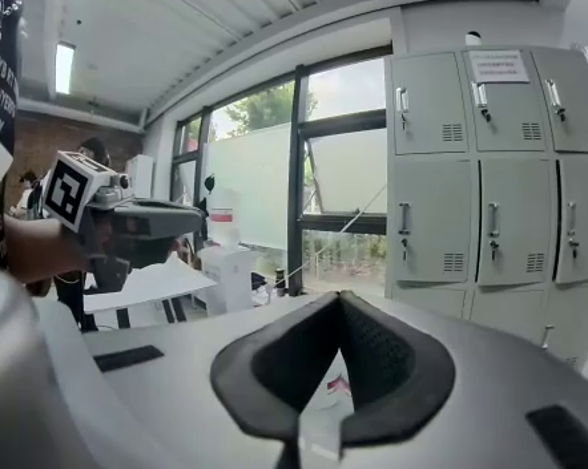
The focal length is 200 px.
**Question:** What's the distance to the point at (225, 43) from the camera position?
**Answer:** I'd estimate 158 centimeters.

**Question:** From the point at (165, 162), how far is the point at (225, 43)?
**Answer:** 221 centimeters

**Question:** In this picture, how far from the camera is the point at (269, 44)?
**Answer:** About 138 centimeters from the camera.

**Question:** Tell me how far into the scene the point at (232, 226) sits, measured from the camera.
**Answer:** The point at (232, 226) sits about 163 centimeters away.

**Question:** How far into the scene is the point at (165, 162), counting from the camera?
**Answer:** Maybe 310 centimeters.

**Question:** the depth at the point at (250, 55)?
**Answer:** It's about 155 centimeters away.

**Question:** When you look at this picture and think about how far things are from the camera, which would you say is nearer, the point at (437, 73) or the point at (292, 238)?
**Answer:** Pretty sure it's the point at (437, 73).

